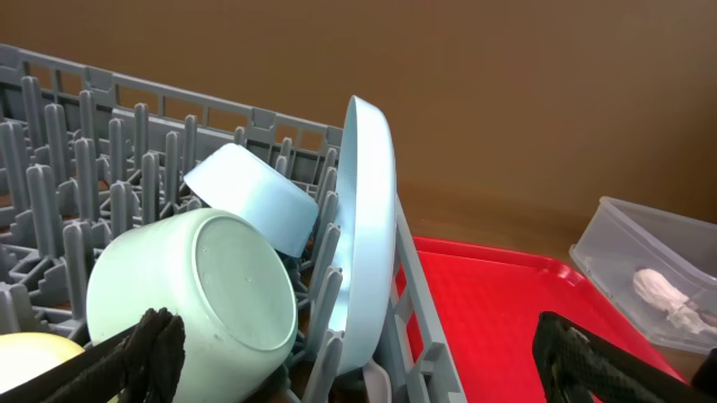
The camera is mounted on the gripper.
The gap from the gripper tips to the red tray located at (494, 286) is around 38 cm.
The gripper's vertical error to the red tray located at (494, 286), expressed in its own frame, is 21 cm down.
